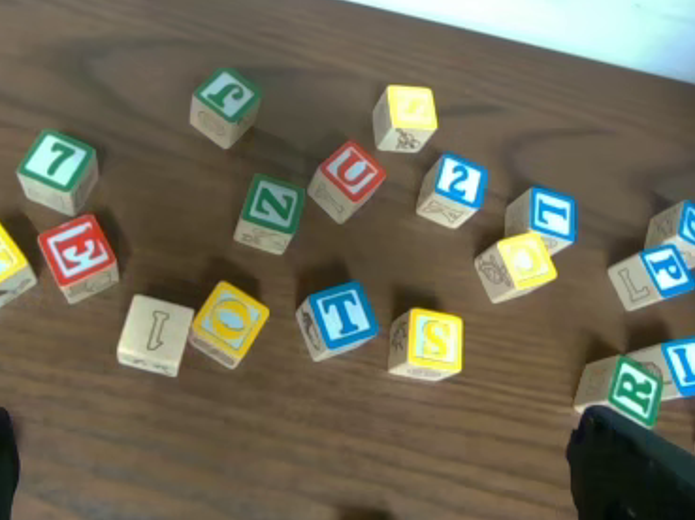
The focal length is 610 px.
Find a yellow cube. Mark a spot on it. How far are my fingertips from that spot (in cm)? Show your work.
Where the fingertips would meet: pixel (282, 443), depth ~ 9.5 cm
Yellow cube: pixel (228, 323), depth ~ 29.9 cm
Ahead = object depth - fingertip depth = 29.9 - 9.5 = 20.4 cm
Right of the fingertips ~ -2.8 cm
Down from the fingertips ~ 1.3 cm
Distance = sqrt(ahead**2 + right**2 + down**2) = sqrt(20.4**2 + (-2.8)**2 + 1.3**2) = 20.6 cm
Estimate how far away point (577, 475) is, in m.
0.091
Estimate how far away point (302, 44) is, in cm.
41.5
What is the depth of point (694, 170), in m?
0.447
